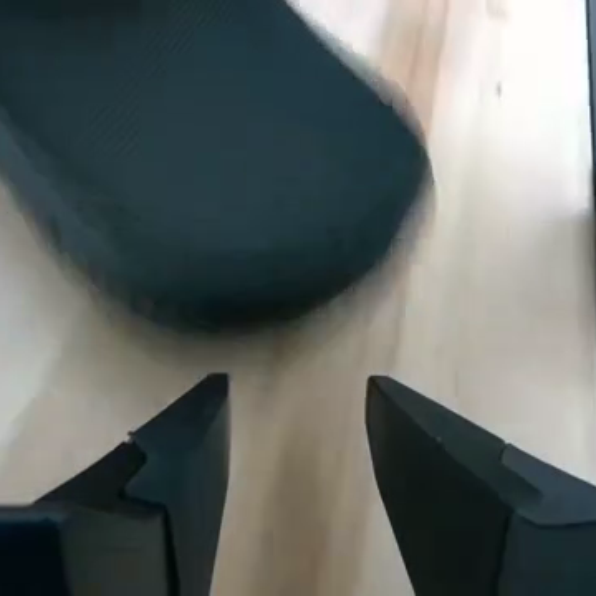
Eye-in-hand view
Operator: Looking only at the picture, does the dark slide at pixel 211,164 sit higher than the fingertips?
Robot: yes
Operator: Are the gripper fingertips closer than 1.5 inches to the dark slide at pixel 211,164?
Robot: no
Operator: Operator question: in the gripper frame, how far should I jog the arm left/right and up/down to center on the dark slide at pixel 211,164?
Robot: 0.7 inches to the left; 1.7 inches up
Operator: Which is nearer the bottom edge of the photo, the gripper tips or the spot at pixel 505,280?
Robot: the gripper tips
